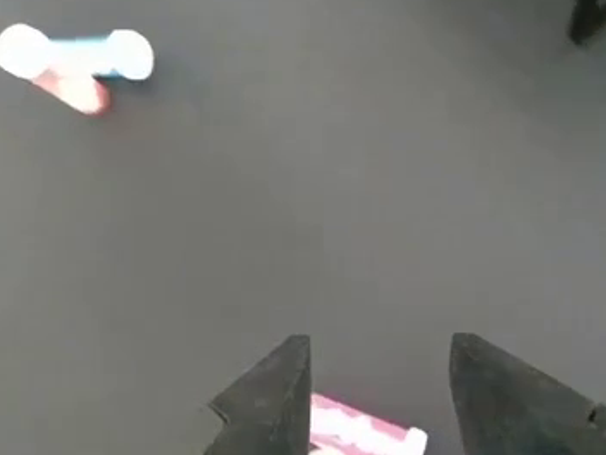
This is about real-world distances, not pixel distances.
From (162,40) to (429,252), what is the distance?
0.220 meters

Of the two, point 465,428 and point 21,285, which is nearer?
point 465,428

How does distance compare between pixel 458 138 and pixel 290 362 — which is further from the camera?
pixel 458 138

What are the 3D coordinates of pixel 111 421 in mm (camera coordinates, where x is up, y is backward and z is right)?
(-110, -311, -108)

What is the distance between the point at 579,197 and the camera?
26.4 cm

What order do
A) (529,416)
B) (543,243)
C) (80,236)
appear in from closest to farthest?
(529,416) < (543,243) < (80,236)

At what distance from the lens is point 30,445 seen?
323mm

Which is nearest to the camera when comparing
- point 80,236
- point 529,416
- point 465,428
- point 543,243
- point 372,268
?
point 529,416

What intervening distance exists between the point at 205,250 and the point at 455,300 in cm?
14.1

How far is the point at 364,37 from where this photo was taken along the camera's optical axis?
0.322m

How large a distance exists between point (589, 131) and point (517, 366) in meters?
0.225

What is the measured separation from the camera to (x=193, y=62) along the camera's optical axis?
35.4 cm

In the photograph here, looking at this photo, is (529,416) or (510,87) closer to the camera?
(529,416)

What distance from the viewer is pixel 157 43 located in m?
0.366

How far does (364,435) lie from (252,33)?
0.789 ft

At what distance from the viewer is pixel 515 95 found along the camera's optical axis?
28.6cm

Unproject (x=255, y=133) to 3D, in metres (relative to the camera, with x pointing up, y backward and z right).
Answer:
(0.054, -0.328, -0.027)

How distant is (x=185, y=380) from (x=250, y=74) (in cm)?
18.1

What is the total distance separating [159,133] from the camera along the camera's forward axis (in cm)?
34.9

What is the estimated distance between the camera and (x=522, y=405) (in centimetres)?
7.1

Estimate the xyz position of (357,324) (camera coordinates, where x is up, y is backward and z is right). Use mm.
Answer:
(-50, -282, 28)

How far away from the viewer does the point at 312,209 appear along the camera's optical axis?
0.305 meters

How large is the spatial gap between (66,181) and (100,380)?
0.128 metres
